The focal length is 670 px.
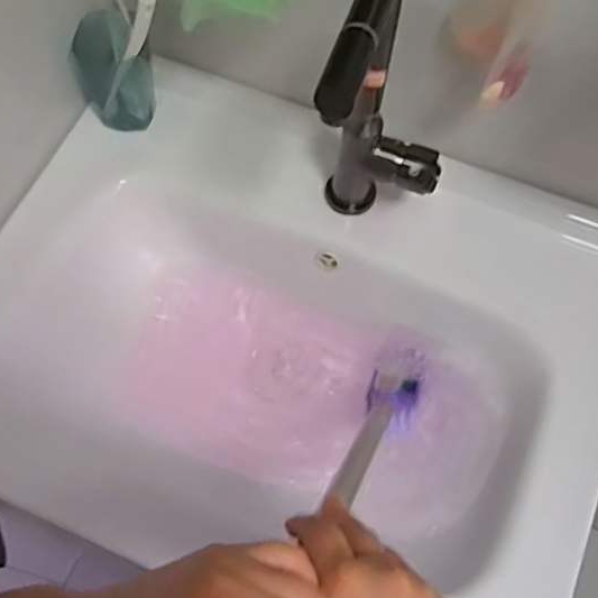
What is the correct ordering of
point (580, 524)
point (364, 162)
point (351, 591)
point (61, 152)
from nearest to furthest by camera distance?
1. point (351, 591)
2. point (580, 524)
3. point (364, 162)
4. point (61, 152)

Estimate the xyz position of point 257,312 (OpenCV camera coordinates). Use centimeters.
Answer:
(-4.8, 1.6, 75.6)

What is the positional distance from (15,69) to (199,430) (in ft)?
1.342

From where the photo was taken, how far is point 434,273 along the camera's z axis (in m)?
0.699

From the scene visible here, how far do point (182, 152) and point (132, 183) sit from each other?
6.5cm

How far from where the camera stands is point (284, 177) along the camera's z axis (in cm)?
74.3

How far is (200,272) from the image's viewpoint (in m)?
0.754

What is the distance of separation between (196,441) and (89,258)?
0.766 ft

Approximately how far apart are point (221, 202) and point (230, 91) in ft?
0.393

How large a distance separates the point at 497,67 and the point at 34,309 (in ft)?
1.598

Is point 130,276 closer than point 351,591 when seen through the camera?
No

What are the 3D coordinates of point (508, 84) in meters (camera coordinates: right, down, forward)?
(0.160, -0.163, 0.546)

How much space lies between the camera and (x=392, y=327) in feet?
2.361

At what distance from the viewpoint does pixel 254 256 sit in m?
0.754

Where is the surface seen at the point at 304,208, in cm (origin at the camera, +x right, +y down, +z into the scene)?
(0.4, -9.7, 74.3)

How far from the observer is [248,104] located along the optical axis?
0.749 m

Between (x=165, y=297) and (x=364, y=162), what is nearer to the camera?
(x=364, y=162)

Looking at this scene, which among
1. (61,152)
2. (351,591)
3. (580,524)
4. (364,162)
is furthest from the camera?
(61,152)

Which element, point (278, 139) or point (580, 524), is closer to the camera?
point (580, 524)

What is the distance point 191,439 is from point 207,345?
10.8 cm

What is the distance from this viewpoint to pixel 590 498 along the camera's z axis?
557 mm

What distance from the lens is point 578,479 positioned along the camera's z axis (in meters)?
0.565

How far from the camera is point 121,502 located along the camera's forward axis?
63.2cm
